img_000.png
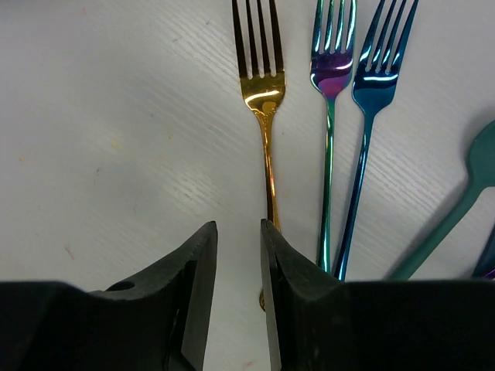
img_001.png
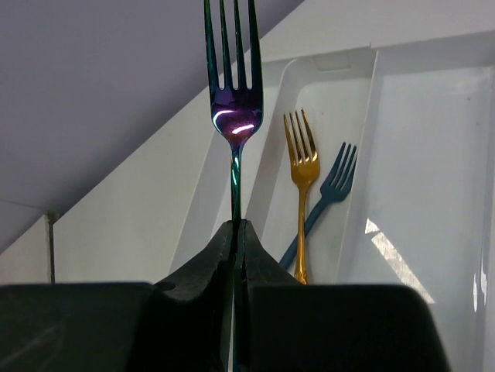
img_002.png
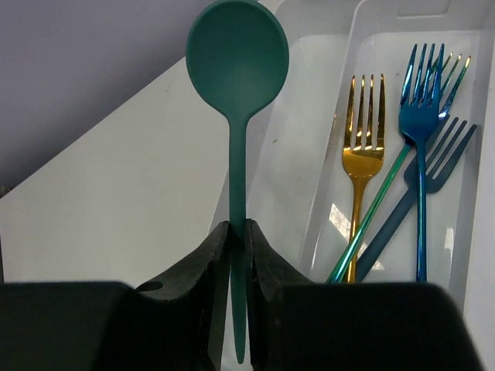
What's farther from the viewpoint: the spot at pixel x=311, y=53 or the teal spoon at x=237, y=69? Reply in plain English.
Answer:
In this photo, of the spot at pixel x=311, y=53 and the teal spoon at x=237, y=69, the more distant one is the spot at pixel x=311, y=53.
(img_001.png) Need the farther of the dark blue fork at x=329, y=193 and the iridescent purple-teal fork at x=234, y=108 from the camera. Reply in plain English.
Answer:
As for the dark blue fork at x=329, y=193 and the iridescent purple-teal fork at x=234, y=108, the farther away is the dark blue fork.
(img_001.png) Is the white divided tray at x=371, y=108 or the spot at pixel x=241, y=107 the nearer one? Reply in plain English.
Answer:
Between the white divided tray at x=371, y=108 and the spot at pixel x=241, y=107, the one more in the foreground is the spot at pixel x=241, y=107.
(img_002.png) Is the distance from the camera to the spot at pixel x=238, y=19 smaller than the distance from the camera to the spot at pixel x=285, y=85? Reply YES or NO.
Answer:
YES
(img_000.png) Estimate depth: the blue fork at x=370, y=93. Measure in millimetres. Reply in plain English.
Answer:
From where the picture was taken, the blue fork at x=370, y=93 is about 172mm away.
